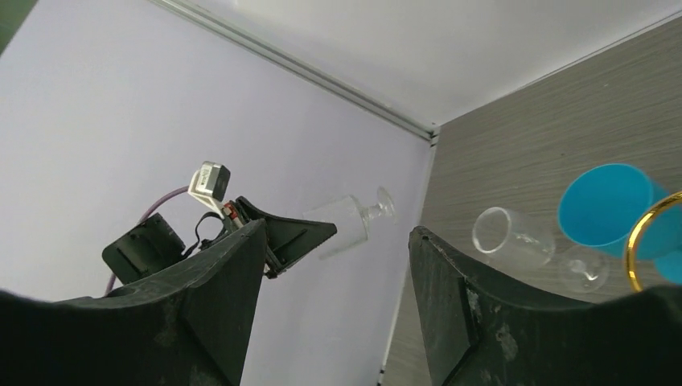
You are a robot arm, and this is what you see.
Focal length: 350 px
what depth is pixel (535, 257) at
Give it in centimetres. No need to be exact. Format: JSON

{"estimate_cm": 41}

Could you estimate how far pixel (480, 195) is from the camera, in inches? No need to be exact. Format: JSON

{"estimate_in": 28}

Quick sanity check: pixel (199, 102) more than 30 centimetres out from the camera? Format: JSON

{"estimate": true}

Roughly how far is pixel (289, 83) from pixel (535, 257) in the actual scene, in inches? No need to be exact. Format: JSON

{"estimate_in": 27}

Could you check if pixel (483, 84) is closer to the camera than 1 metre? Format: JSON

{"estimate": true}

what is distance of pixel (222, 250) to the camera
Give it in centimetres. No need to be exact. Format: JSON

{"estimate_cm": 11}

